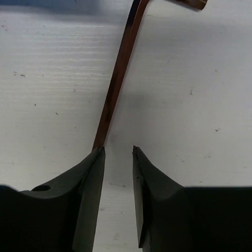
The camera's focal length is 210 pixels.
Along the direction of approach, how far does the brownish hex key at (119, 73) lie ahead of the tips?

38 mm

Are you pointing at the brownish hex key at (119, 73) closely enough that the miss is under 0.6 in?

no

